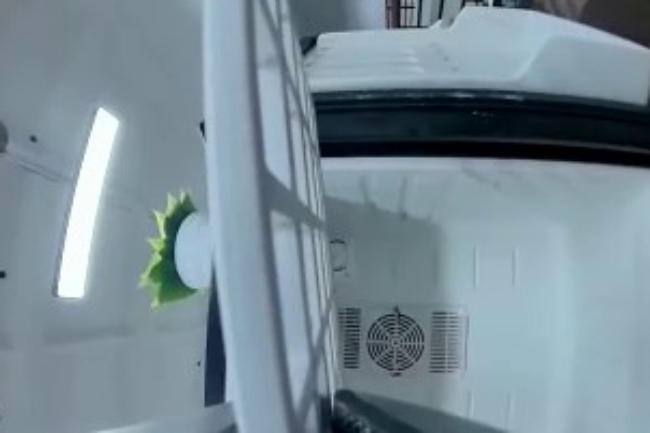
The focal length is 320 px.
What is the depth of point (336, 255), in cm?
47.9
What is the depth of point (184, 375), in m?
3.998
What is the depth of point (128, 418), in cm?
290.6
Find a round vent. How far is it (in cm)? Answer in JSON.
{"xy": [394, 341], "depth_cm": 43.9}
